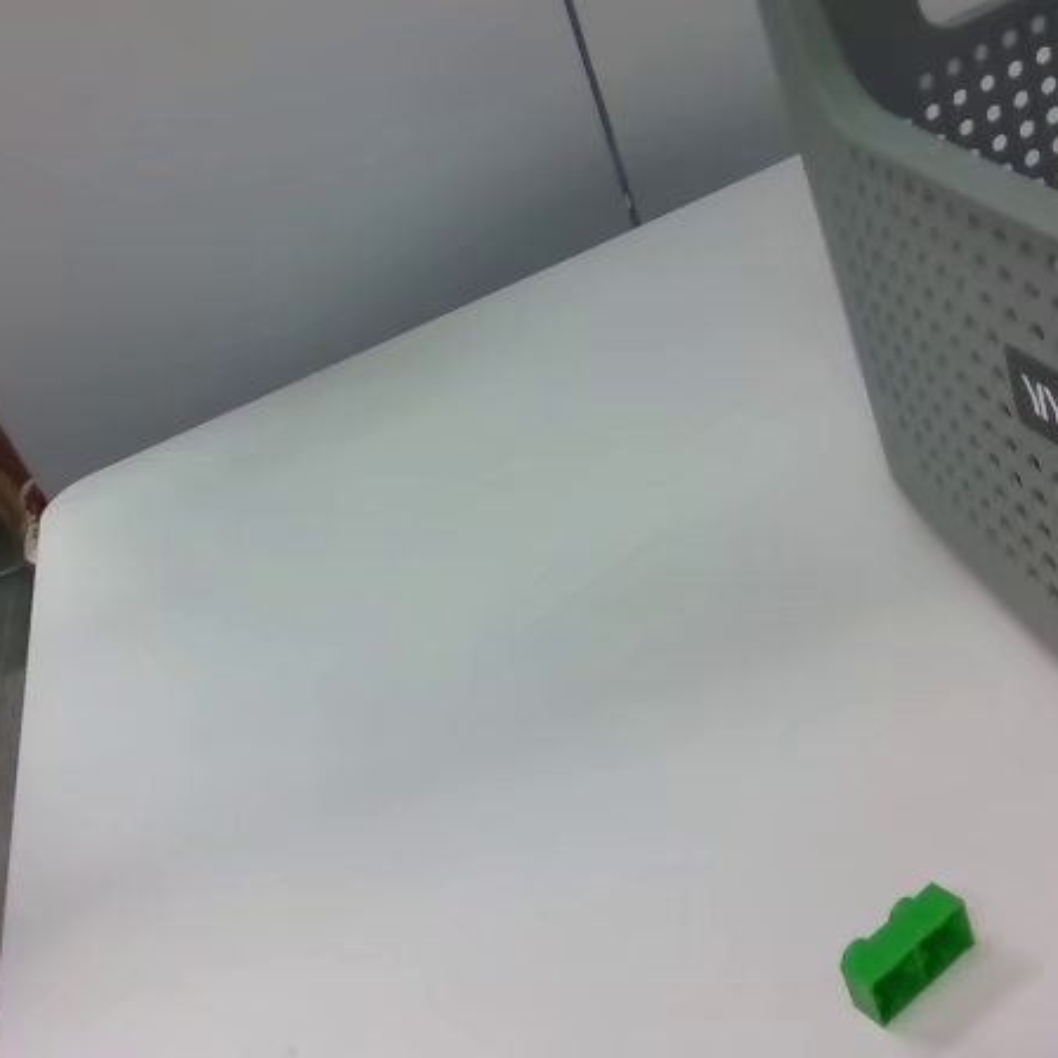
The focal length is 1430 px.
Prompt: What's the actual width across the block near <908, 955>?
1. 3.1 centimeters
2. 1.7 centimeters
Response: 2

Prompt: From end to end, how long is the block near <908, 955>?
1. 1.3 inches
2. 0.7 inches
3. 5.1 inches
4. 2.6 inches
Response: 1

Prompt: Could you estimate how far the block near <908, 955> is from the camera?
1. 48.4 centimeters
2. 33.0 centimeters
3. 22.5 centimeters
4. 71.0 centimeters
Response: 2

